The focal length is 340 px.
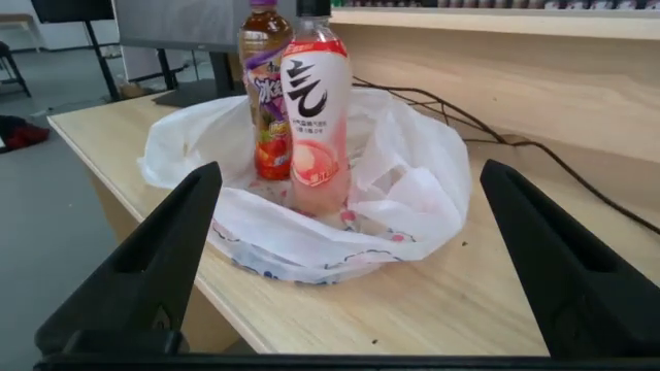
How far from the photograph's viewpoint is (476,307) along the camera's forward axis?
0.26 metres

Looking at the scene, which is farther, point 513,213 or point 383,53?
point 383,53

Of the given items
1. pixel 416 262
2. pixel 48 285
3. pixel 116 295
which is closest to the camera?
pixel 116 295

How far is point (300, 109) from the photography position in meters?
0.31

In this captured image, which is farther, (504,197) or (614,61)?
(614,61)

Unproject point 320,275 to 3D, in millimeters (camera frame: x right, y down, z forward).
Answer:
(-7, 75, 279)

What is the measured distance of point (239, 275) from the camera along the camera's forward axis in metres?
0.30

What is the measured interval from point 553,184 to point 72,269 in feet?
6.55

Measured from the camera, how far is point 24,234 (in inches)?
74.95

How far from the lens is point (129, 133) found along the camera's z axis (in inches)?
23.30

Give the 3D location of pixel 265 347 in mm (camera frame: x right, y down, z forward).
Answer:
(-45, 116, 239)

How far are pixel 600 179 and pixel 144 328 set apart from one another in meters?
0.52

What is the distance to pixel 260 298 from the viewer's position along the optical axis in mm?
276

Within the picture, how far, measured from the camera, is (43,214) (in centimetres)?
205.0

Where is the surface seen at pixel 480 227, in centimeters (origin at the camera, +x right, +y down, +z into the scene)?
(15.6, 4.3, 34.4)

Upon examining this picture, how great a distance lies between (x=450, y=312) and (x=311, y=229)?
128mm

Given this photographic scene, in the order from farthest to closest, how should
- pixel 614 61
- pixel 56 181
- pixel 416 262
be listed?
pixel 56 181 > pixel 614 61 > pixel 416 262

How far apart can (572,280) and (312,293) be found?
0.738ft

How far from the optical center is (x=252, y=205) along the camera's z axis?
0.31 metres

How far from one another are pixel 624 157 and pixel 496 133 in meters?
0.17

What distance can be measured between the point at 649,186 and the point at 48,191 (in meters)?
2.97

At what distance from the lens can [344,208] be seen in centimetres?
36.9

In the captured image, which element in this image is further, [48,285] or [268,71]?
[48,285]
